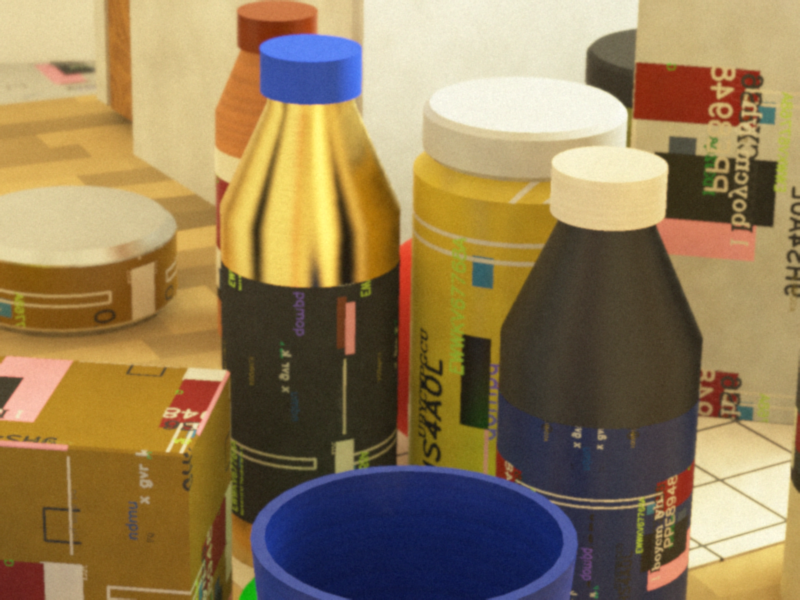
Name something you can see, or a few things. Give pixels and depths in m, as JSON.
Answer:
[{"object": "can", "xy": [84, 261], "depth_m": 0.918}]

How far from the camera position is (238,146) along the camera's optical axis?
89.6 centimetres

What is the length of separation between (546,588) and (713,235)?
0.352m

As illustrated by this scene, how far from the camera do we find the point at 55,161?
113.0 cm

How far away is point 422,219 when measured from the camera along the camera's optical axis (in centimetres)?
72.2

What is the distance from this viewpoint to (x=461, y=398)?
0.728m

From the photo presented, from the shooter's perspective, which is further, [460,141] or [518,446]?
[460,141]

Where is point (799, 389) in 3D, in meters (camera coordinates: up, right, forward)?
(-0.026, 0.117, 0.718)

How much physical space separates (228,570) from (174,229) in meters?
0.254

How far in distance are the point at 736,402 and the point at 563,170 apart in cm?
25.5

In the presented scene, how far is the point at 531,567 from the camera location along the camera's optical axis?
21.62 inches

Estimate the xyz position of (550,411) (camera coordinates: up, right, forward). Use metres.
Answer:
(-0.029, 0.039, 0.636)

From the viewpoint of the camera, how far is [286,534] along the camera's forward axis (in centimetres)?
54.5

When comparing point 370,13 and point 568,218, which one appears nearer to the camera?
point 568,218

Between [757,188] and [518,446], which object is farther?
[757,188]

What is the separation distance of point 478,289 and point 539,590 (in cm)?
21.5

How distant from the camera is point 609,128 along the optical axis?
0.707m

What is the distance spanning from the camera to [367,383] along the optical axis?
2.406 feet
